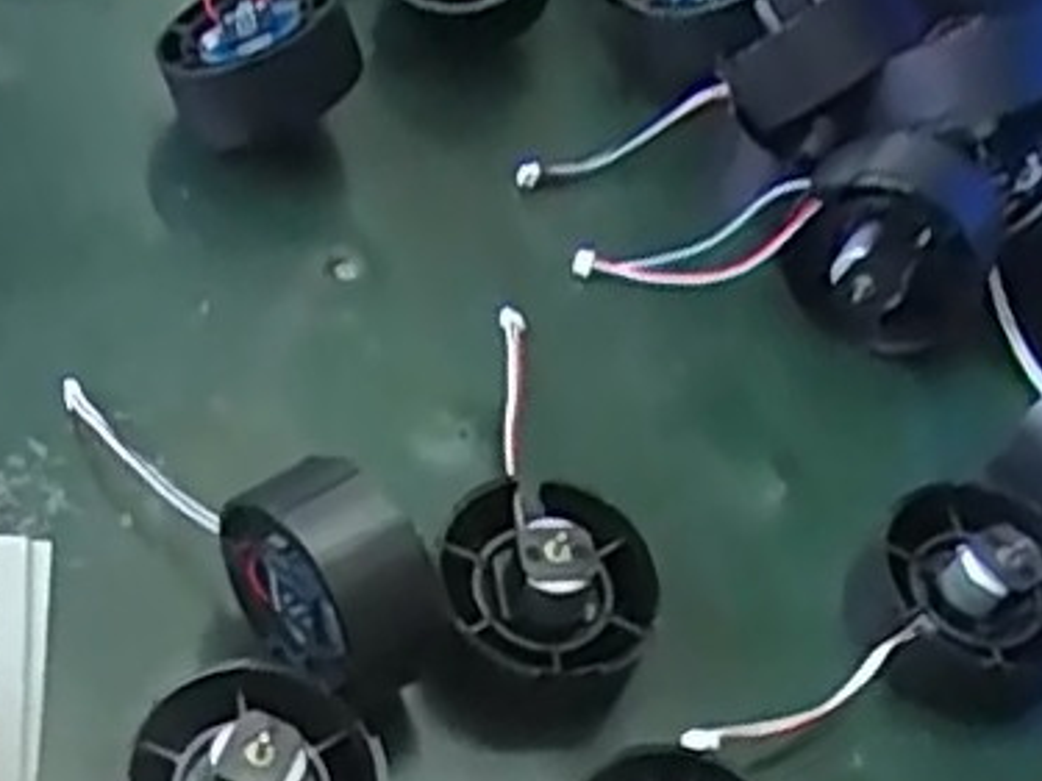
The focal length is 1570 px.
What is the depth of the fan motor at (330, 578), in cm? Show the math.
Edges: (270, 476), (394, 692)
Actual size ≈ 5.5 cm
Size in pixels = √((394 − 270)² + (692 − 476)²) = 249 px
Depth = focal length × actual size / size in pixels = 1570 × 5.5 / 249 = 34.7 cm
